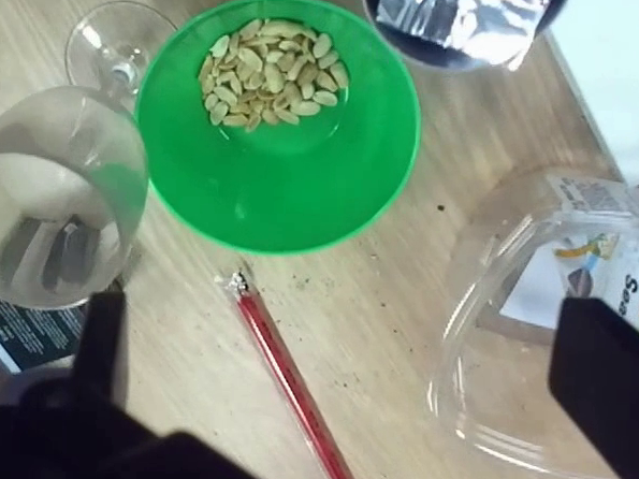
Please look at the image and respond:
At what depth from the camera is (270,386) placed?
2.058ft

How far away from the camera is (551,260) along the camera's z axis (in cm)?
55.6

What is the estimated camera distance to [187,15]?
47.3 centimetres

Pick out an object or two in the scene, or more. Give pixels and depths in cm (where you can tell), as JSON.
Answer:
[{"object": "green bowl", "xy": [277, 200], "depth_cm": 49.8}, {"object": "wine glass", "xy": [45, 200]}, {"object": "clear container", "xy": [522, 448]}, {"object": "small dark box", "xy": [25, 331], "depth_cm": 50.8}]

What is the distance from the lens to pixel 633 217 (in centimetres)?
45.0

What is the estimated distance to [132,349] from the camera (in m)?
0.605

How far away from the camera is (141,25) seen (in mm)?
472

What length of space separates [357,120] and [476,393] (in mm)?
253

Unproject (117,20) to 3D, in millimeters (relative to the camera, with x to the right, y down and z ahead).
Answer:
(-124, -135, 471)

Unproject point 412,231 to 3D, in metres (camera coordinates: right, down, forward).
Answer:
(0.062, -0.006, 0.555)

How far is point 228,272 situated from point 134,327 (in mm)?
91

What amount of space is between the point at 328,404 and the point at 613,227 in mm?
277

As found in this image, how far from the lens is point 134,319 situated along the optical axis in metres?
0.590

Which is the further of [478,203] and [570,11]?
[478,203]

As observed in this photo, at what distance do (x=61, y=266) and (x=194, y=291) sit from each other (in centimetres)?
25.5

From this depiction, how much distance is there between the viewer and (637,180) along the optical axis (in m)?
0.465

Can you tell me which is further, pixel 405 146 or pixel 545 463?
pixel 545 463

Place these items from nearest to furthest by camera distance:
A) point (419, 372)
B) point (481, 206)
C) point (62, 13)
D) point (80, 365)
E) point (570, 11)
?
point (80, 365) → point (570, 11) → point (62, 13) → point (481, 206) → point (419, 372)
